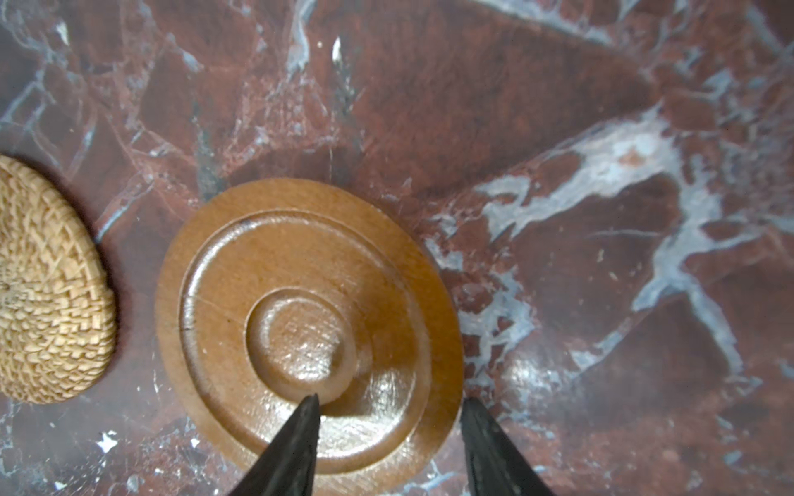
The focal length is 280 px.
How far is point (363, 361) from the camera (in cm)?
9.3
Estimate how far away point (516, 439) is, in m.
0.10
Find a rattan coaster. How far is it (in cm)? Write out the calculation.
Location: (56, 295)
Endpoints: (57, 191), (57, 401)
Span in pixels = 401 - 191 = 210 px
True span ~ 9.2 cm
Depth = focal length * true span / span in pixels = 280 * 9.2 / 210 = 12.3 cm
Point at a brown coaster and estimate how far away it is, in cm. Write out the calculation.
Location: (304, 302)
Endpoints: (159, 283), (461, 387)
Span in pixels = sqrt((461 - 159)**2 + (387 - 283)**2) = 319 px
True span ~ 10.8 cm
Depth = focal length * true span / span in pixels = 280 * 10.8 / 319 = 9.5 cm
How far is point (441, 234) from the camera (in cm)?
8.9
